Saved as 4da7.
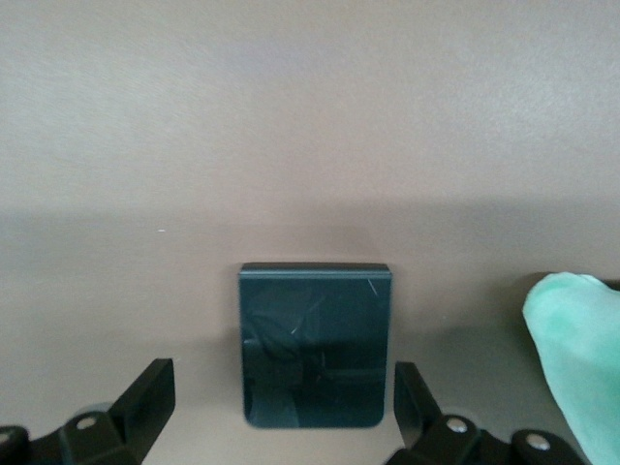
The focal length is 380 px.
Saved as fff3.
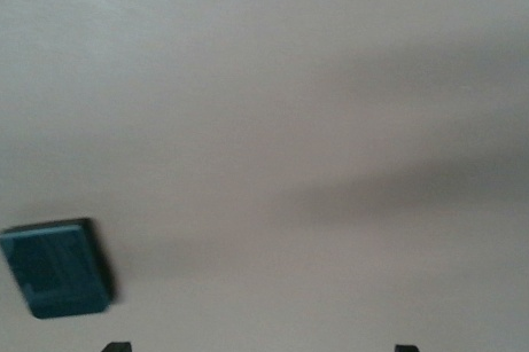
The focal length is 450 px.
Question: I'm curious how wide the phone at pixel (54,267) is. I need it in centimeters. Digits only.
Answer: 7.8

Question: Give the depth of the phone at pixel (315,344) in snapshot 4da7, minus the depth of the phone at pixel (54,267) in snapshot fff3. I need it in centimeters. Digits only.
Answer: -18.4

